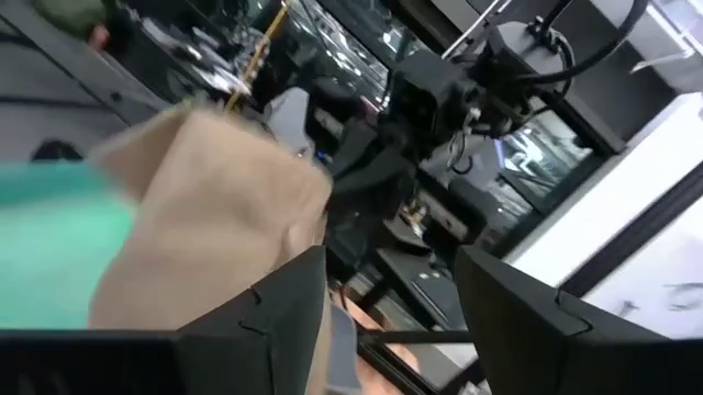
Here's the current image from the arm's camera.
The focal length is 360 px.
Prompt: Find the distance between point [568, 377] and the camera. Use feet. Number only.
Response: 0.2

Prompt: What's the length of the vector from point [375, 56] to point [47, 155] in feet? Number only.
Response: 10.7

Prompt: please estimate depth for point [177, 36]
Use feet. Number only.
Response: 7.0

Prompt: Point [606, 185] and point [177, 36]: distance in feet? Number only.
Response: 12.2

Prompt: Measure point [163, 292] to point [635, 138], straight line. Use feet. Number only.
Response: 13.7

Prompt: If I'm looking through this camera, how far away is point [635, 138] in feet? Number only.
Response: 10.8

